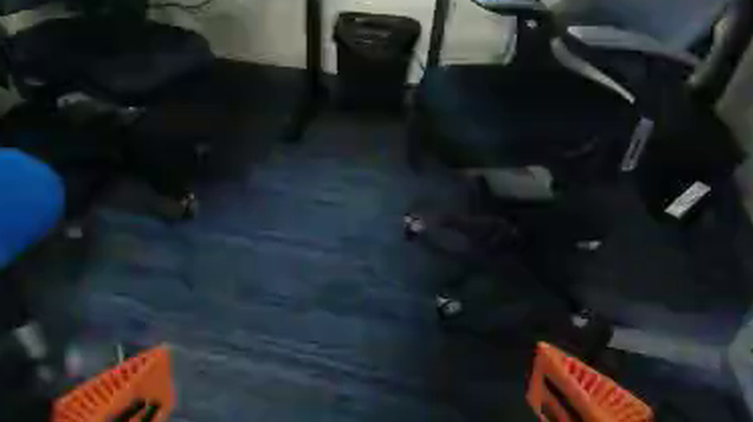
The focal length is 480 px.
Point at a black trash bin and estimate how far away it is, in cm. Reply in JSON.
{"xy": [374, 45], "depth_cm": 207.2}
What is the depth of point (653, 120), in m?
0.936
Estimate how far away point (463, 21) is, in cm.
211.6
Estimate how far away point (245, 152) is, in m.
1.970
